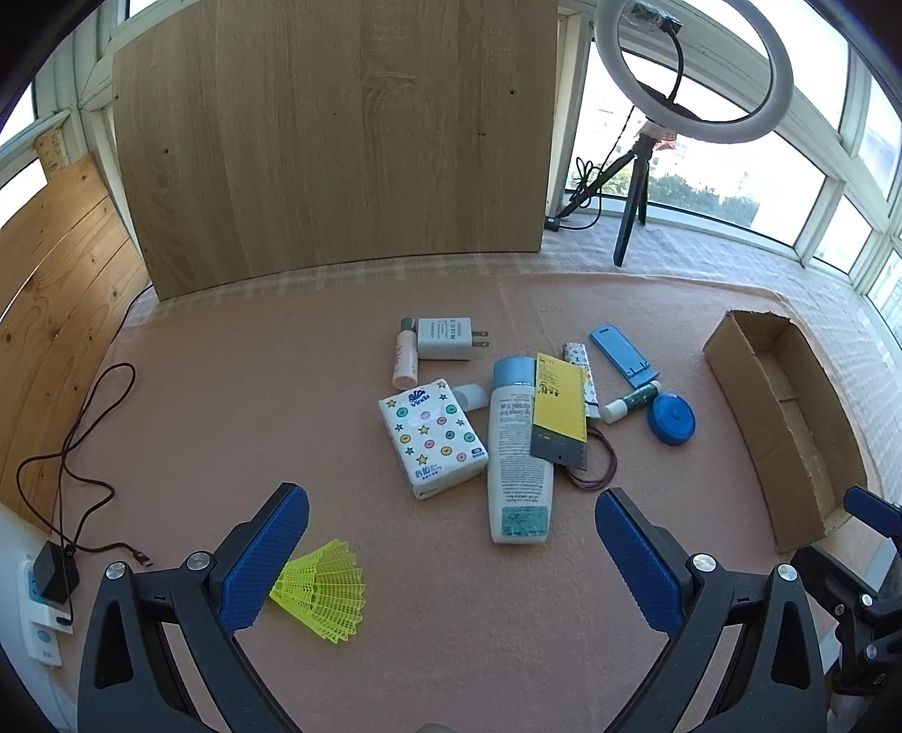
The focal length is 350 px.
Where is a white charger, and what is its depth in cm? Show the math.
Location: (443, 339)
Endpoints: (452, 317), (452, 360)
Apparent span = 360 - 317 = 43 px
Physical span ≈ 3.8 cm
Distance = focal length * physical span / apparent span = 350 * 3.8 / 43 = 30.9 cm
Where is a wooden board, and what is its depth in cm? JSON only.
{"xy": [283, 136], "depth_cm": 27.1}
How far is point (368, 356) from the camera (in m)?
0.308
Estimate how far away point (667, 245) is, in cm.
47.3
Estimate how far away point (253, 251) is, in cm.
35.8
